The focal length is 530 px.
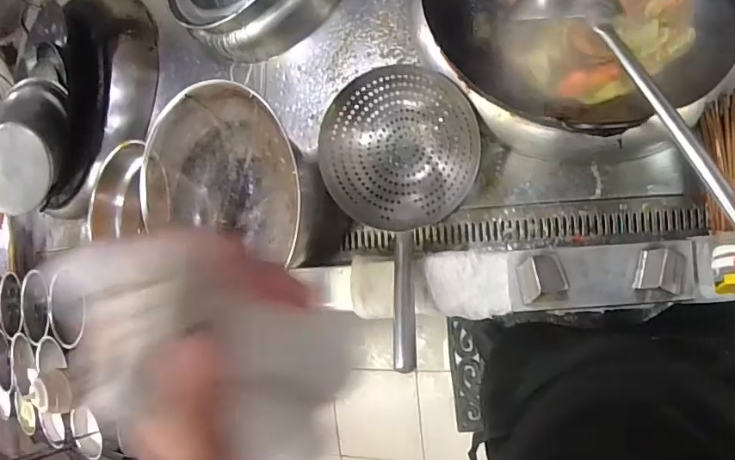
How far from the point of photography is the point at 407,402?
1.62 metres

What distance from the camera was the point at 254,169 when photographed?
73.5cm

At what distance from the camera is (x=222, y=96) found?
708 millimetres

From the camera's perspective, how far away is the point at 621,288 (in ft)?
2.09

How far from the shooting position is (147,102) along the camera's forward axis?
3.665 ft

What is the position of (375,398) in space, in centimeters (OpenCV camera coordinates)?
(0.6, 53.6, 166.3)

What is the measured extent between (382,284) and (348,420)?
1.09m

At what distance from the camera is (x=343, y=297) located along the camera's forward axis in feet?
2.82

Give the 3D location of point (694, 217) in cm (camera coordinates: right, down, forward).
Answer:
(48.4, -2.0, 68.2)

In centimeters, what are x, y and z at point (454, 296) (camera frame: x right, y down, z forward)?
(12.4, 9.6, 75.0)

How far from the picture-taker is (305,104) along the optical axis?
94.9cm

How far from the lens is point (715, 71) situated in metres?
0.52

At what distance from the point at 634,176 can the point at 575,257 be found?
9.10 inches

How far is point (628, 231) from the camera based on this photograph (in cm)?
71.7

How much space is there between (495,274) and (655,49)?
15.04 inches
